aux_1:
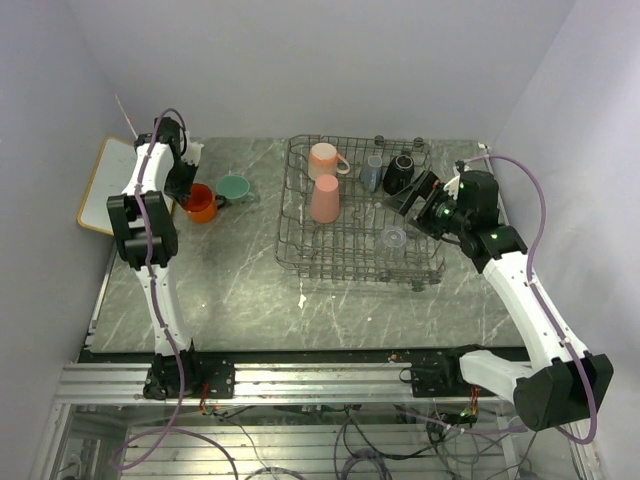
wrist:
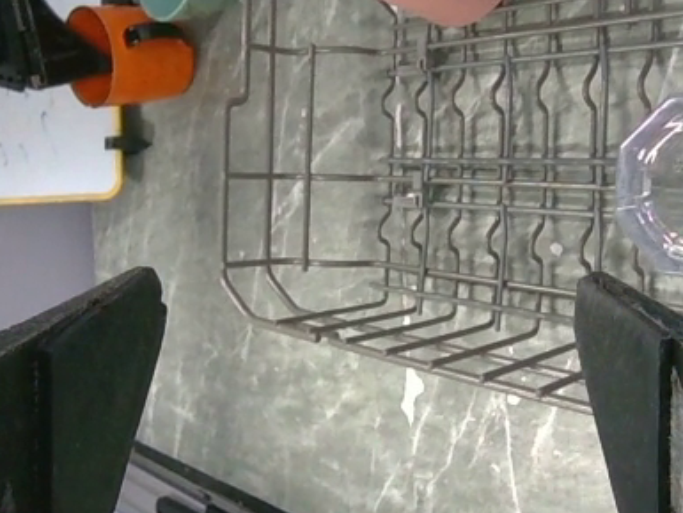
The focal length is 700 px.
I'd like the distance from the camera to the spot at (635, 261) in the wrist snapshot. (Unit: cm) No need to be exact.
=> 34
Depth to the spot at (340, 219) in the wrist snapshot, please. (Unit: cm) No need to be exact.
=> 51
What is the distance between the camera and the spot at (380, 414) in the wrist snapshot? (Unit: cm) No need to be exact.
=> 50
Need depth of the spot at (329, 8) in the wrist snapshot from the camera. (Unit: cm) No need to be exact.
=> 50
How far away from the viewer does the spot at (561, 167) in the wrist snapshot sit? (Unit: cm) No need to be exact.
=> 37
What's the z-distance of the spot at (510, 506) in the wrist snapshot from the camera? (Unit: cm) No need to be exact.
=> 42
